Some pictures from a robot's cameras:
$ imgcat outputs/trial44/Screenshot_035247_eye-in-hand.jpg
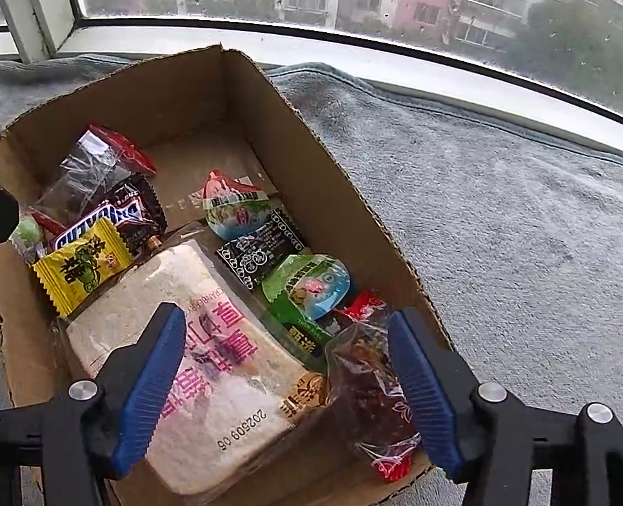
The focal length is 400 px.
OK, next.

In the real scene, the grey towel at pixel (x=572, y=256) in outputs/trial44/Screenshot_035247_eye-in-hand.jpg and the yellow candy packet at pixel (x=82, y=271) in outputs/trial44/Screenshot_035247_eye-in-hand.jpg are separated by 31.5 centimetres, point to point.
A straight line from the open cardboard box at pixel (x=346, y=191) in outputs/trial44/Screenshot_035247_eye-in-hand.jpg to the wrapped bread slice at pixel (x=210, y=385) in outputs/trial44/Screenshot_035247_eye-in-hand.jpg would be 10.6 centimetres long.
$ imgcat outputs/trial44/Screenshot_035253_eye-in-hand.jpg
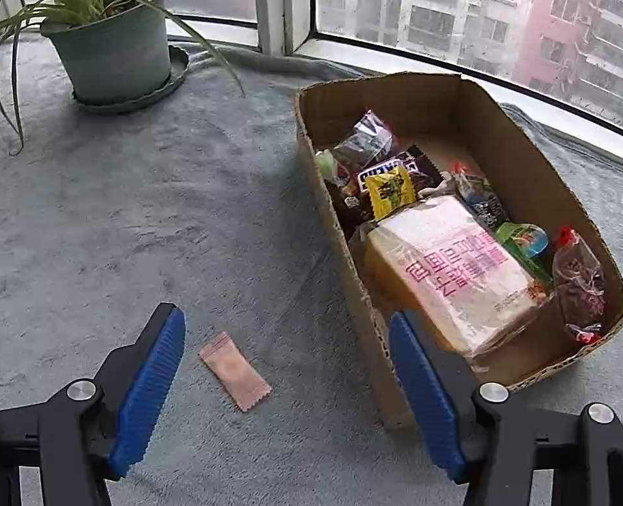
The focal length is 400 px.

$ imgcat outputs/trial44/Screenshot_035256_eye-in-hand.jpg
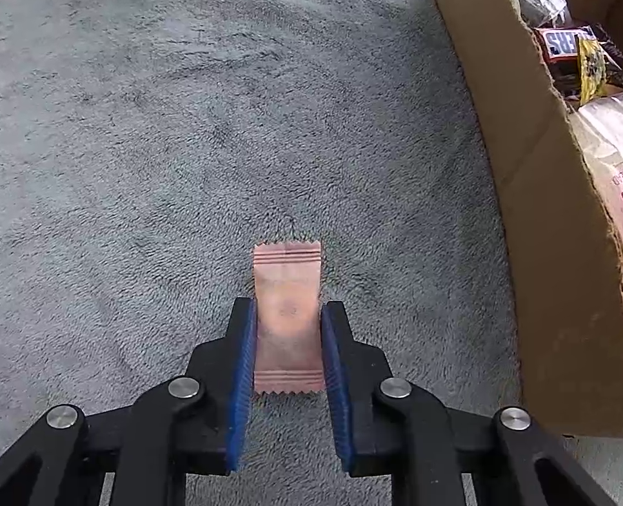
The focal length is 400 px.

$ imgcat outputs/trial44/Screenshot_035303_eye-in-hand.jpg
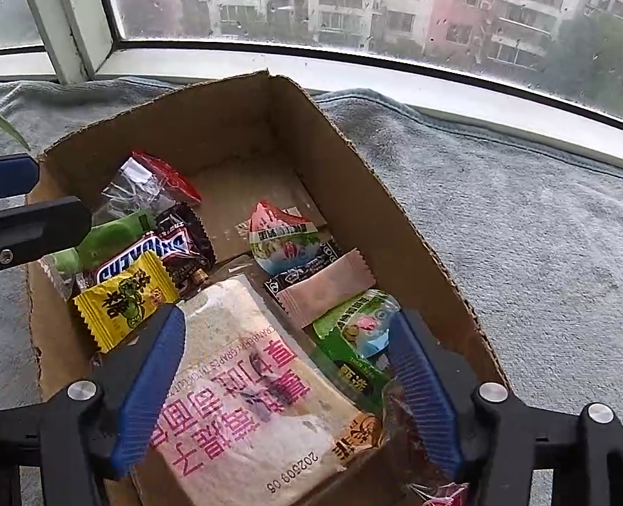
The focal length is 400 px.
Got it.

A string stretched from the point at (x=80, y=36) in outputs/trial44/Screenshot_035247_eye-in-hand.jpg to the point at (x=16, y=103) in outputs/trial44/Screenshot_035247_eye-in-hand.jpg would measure 9.3 centimetres.
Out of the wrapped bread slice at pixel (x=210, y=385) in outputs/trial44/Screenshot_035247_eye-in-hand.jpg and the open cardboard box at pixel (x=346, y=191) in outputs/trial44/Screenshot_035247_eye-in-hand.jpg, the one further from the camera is the open cardboard box.
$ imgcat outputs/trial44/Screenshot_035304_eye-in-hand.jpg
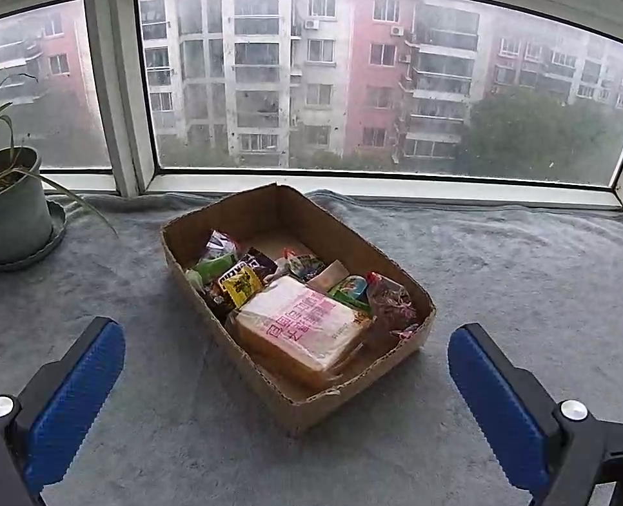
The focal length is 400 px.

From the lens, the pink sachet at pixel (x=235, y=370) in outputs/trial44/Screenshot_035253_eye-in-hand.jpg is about 22.8 centimetres away.
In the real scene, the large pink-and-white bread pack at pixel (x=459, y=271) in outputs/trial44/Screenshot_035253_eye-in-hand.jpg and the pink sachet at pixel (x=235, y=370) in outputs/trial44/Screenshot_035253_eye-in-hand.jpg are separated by 14.3 centimetres, point to point.
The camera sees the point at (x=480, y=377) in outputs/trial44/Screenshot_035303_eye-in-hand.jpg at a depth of 14.9 centimetres.
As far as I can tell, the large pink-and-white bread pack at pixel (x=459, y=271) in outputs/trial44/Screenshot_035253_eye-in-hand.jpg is 21.8 centimetres from the camera.
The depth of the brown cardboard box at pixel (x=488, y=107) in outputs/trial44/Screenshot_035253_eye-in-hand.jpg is 30.7 centimetres.
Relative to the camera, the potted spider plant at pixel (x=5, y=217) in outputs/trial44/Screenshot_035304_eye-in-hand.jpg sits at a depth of 37.2 centimetres.
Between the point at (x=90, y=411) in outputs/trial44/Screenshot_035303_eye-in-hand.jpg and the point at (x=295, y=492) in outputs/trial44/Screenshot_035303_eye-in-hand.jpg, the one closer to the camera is the point at (x=90, y=411) in outputs/trial44/Screenshot_035303_eye-in-hand.jpg.
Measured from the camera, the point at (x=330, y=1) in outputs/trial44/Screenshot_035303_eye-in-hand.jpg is 27.4 centimetres away.
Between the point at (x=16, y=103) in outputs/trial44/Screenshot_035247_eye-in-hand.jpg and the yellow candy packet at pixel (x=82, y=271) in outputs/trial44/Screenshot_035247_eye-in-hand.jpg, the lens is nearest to the yellow candy packet at pixel (x=82, y=271) in outputs/trial44/Screenshot_035247_eye-in-hand.jpg.
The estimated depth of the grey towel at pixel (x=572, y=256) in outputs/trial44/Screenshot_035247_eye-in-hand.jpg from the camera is 25.3 centimetres.
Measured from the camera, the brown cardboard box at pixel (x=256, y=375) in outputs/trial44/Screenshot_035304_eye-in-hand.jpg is 29.9 centimetres away.
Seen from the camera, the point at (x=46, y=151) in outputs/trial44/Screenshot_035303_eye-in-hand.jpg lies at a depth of 19.6 centimetres.
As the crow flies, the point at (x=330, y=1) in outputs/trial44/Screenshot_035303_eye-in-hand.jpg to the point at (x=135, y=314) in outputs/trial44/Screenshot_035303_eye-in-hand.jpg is 27.2 centimetres.
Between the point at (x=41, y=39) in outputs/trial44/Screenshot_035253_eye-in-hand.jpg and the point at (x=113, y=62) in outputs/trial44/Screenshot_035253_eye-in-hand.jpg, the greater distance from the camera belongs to the point at (x=41, y=39) in outputs/trial44/Screenshot_035253_eye-in-hand.jpg.
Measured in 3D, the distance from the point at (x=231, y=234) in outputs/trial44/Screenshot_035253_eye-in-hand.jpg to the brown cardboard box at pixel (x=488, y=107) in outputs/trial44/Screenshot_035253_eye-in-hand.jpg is 24.4 centimetres.
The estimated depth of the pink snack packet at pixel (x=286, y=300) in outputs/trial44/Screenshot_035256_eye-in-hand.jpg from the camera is 12.6 centimetres.
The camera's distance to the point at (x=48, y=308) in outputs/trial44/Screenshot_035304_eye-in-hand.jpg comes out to 38.3 centimetres.
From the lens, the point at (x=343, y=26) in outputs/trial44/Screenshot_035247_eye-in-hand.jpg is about 30.2 centimetres away.
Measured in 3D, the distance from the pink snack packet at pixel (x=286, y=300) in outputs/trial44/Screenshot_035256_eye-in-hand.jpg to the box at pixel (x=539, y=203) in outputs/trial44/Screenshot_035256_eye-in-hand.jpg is 9.2 centimetres.
